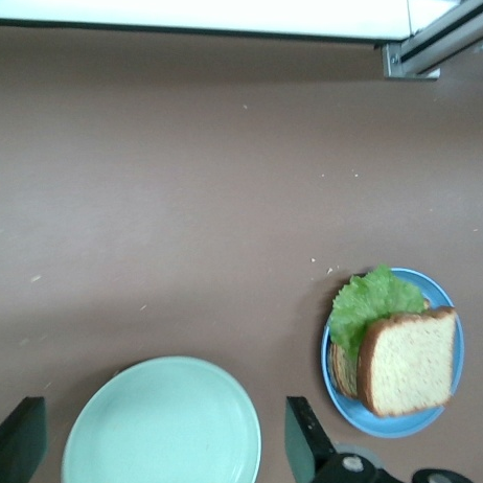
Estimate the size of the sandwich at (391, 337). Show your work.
True span ≈ 15.4 cm
Edge pixels: (389, 416), (394, 274)
Span in pixels = √((394 - 389)² + (416 - 274)²) = 142 px
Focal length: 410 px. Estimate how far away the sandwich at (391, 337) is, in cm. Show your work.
Depth = focal length × true span / span in pixels = 410 × 15.4 / 142 = 44.5 cm
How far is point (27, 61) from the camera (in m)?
0.395
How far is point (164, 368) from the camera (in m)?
0.406
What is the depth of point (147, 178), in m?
0.423
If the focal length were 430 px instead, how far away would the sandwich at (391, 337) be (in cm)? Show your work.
Depth = focal length × true span / span in pixels = 430 × 15.4 / 142 = 46.6 cm
